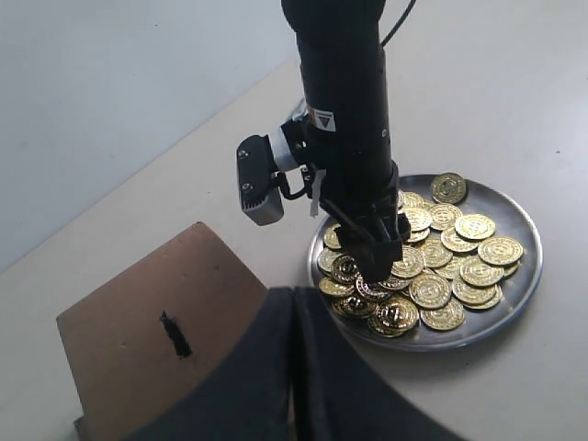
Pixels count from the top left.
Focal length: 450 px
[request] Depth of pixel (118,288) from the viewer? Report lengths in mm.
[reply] 350 millimeters
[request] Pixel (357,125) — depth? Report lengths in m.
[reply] 0.294 meters
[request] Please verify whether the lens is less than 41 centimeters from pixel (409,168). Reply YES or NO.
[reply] NO
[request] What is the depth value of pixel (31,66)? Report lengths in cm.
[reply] 54.9 centimeters
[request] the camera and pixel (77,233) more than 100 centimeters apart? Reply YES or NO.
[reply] NO
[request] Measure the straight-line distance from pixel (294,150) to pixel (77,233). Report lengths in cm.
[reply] 41.2 centimeters
